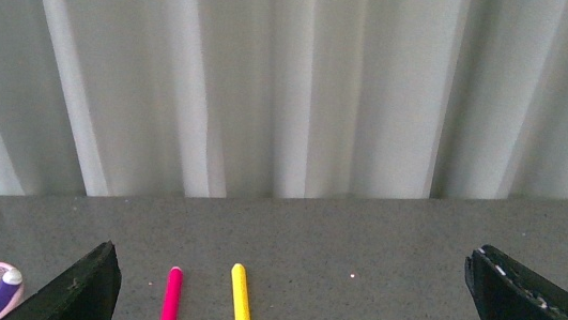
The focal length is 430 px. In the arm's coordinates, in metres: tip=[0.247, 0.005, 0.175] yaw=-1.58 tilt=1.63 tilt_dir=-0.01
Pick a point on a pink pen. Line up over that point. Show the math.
Pink pen: at (171, 300)
Going straight down, the gripper lands: below the picture
Error right in the picture ≈ -0.106 m
Error up in the picture ≈ 0.267 m
Picture right, in the arm's axes = (cos(yaw), sin(yaw)) = (cos(-1.58), sin(-1.58)) = (-0.009, -1.000)
Picture up, in the arm's axes = (-sin(yaw), cos(yaw)) = (1.000, -0.009)
Move = error right × picture right + error up × picture up = -0.106 × (-0.009, -1.000) + 0.267 × (1.000, -0.009) = (0.268, 0.104) m
Goal = tip + move = (0.247, 0.005) + (0.268, 0.104) = (0.515, 0.109) m
Length of the move = √(0.268² + 0.104²) = 0.287 m
Lined up before moving (within 0.02 m)? 0.287 ≥ 0.02, so no
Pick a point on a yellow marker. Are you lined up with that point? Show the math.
Yellow marker: at (243, 319)
Going straight down, the gripper lands: below the picture
Error right in the picture ≈ -0.027 m
Error up in the picture ≈ 0.241 m
Picture right, in the arm's axes = (cos(yaw), sin(yaw)) = (cos(-1.58), sin(-1.58)) = (-0.009, -1.000)
Picture up, in the arm's axes = (-sin(yaw), cos(yaw)) = (1.000, -0.009)
Move = error right × picture right + error up × picture up = -0.027 × (-0.009, -1.000) + 0.241 × (1.000, -0.009) = (0.241, 0.025) m
Goal = tip + move = (0.247, 0.005) + (0.241, 0.025) = (0.488, 0.030) m
Length of the move = √(0.241² + 0.025²) = 0.242 m
Lined up (within 0.02 m)? 0.242 ≥ 0.02, so no
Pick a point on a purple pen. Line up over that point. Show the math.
Purple pen: at (12, 278)
Going straight down, the gripper lands: below the picture
Error right in the picture ≈ -0.217 m
Error up in the picture ≈ 0.193 m
Picture right, in the arm's axes = (cos(yaw), sin(yaw)) = (cos(-1.58), sin(-1.58)) = (-0.009, -1.000)
Picture up, in the arm's axes = (-sin(yaw), cos(yaw)) = (1.000, -0.009)
Move = error right × picture right + error up × picture up = -0.217 × (-0.009, -1.000) + 0.193 × (1.000, -0.009) = (0.195, 0.215) m
Goal = tip + move = (0.247, 0.005) + (0.195, 0.215) = (0.442, 0.220) m
Length of the move = √(0.195² + 0.215²) = 0.290 m
Lined up before moving (within 0.02 m)? 0.290 ≥ 0.02, so no
